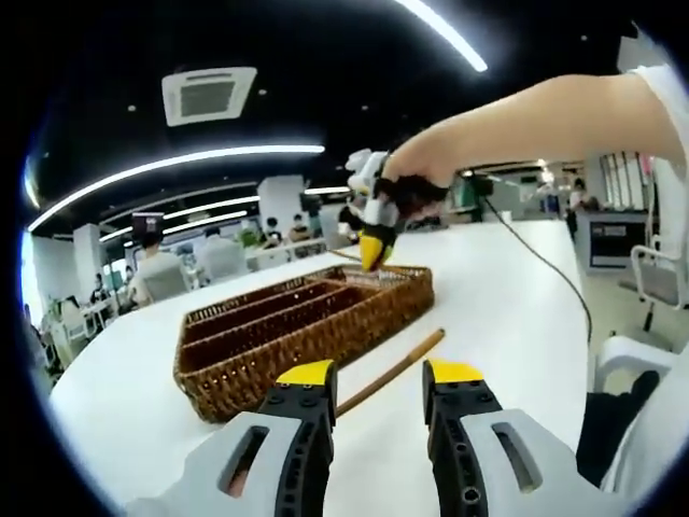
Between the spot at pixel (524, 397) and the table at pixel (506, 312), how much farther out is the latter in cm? 13.1 centimeters.
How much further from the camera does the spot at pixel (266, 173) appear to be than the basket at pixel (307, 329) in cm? 366.2 centimeters.
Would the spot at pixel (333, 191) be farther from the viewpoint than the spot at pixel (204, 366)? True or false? True.
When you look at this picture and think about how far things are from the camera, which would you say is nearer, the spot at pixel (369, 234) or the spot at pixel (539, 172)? The spot at pixel (369, 234).
